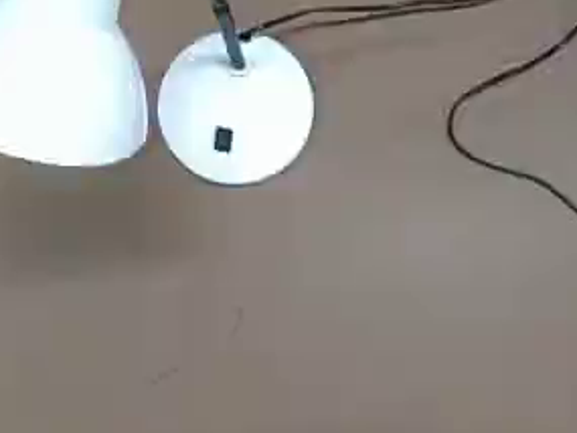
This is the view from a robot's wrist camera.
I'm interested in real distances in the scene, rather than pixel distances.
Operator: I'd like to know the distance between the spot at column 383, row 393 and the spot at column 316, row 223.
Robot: Approximately 0.163 m.
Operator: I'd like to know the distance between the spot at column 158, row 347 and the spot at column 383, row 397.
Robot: Approximately 0.205 m.
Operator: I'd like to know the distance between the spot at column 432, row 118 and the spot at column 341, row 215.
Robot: Approximately 0.121 m.
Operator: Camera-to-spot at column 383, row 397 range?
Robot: The depth is 0.679 m.
